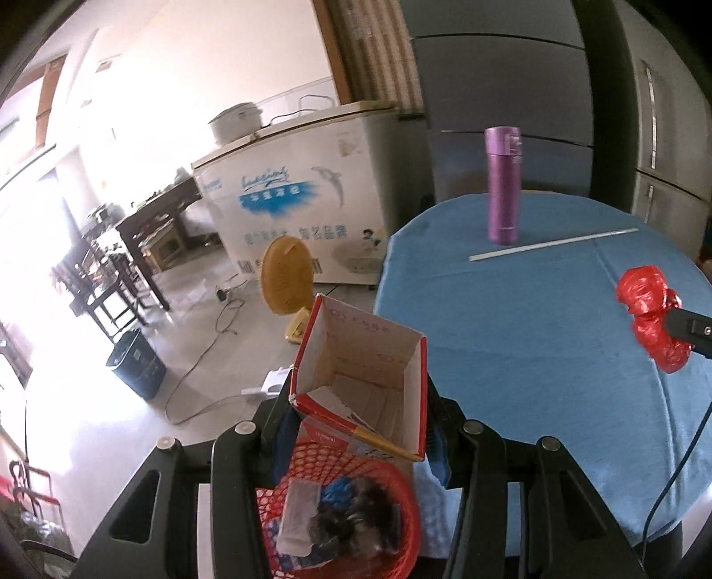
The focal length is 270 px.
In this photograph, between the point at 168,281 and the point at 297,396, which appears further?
the point at 168,281

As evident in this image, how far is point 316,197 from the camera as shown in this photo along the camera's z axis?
111.6 cm

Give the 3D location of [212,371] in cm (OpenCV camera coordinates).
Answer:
(-71.8, 33.5, 121.9)

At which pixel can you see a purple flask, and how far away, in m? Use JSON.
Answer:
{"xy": [503, 185], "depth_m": 0.388}

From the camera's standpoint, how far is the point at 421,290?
403 mm

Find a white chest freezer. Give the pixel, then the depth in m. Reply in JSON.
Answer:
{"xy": [294, 201], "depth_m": 1.167}

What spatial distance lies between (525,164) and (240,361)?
143.5cm

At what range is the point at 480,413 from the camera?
0.24 m

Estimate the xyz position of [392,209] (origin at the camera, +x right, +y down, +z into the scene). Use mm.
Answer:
(163, -417, 1140)

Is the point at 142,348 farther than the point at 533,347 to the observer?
Yes

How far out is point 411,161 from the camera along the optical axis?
1357mm

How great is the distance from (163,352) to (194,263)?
1.25 meters

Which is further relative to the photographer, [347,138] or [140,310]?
[140,310]

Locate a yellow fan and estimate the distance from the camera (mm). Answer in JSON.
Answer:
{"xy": [285, 281], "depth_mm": 1085}

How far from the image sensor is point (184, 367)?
50.38 inches

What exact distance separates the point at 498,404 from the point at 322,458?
0.24 m

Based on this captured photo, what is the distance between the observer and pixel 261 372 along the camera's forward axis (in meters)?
1.16

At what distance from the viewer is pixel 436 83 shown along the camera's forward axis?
0.59m

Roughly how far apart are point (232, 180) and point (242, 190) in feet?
0.26

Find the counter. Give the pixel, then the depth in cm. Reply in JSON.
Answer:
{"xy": [512, 339], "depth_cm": 30.0}

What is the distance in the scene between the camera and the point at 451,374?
28.8cm

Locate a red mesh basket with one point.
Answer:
(401,499)

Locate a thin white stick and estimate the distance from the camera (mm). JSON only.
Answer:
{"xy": [552, 243], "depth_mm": 426}
